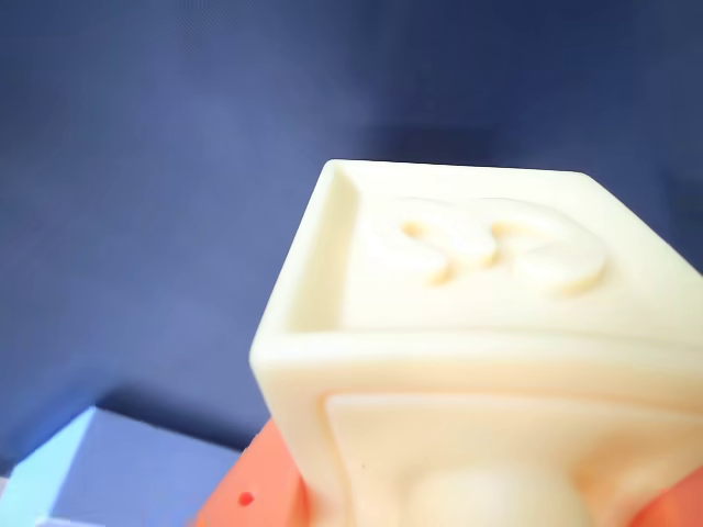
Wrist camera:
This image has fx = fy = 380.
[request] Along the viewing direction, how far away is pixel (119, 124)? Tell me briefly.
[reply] The camera sees pixel (119, 124) at a depth of 14.8 centimeters.
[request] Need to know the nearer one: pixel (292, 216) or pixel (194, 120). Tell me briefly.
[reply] From the camera's viewpoint, the closer of pixel (292, 216) and pixel (194, 120) is pixel (194, 120).
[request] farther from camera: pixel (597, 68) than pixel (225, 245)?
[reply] No.
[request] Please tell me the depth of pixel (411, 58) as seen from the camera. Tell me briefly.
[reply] The distance from the camera to pixel (411, 58) is 12.4 centimeters.
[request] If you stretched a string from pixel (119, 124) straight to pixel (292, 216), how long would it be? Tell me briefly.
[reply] From pixel (119, 124) to pixel (292, 216) it is 7.5 centimeters.
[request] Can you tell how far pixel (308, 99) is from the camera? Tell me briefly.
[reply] Looking through the camera, pixel (308, 99) is about 13.5 centimeters away.
